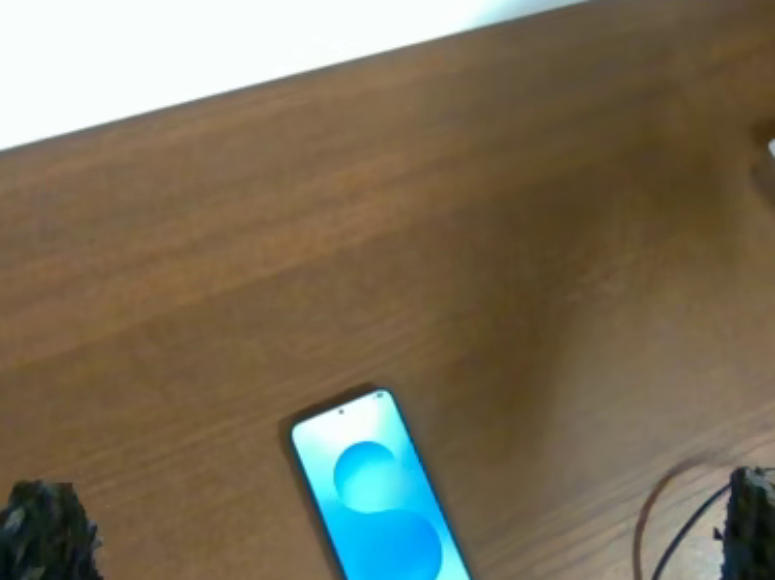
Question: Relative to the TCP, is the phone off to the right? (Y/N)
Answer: N

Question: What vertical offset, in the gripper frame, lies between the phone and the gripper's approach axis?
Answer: down: 26.5 centimetres

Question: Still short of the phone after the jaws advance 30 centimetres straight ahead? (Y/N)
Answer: N

